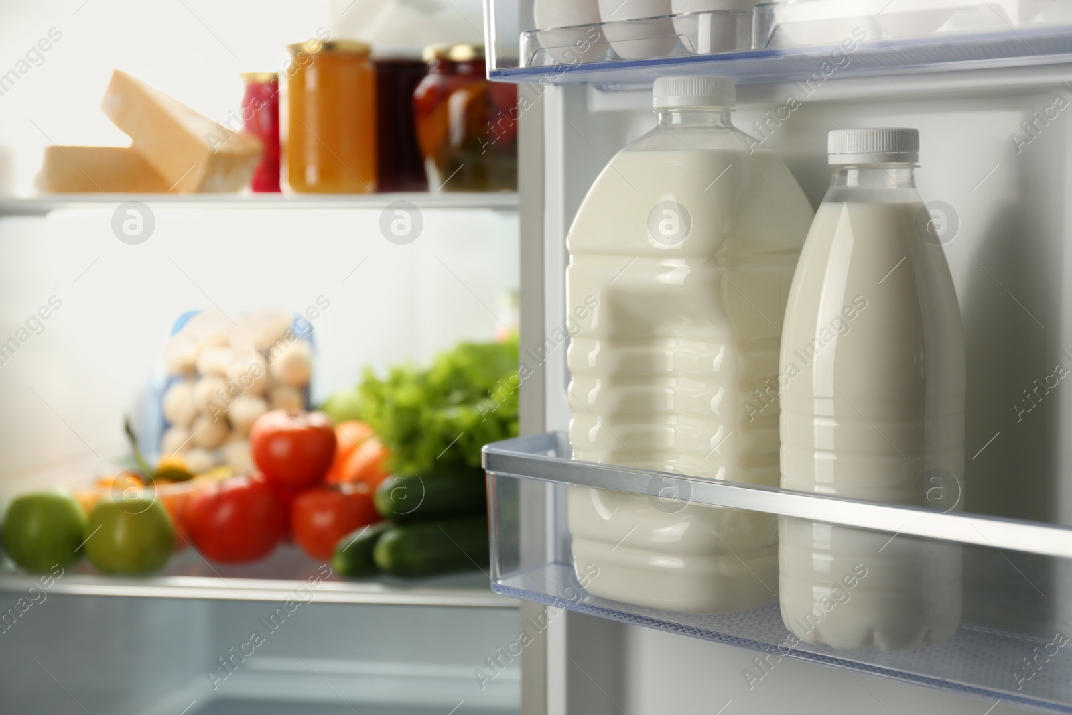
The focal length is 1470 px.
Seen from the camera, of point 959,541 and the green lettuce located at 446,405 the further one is the green lettuce located at 446,405.
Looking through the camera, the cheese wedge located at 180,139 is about 1156 millimetres away.
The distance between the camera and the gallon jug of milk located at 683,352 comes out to 854 millimetres.
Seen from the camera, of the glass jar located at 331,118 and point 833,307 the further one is the glass jar located at 331,118.
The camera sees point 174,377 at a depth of 1226 millimetres.
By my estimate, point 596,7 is 839 millimetres from the camera.
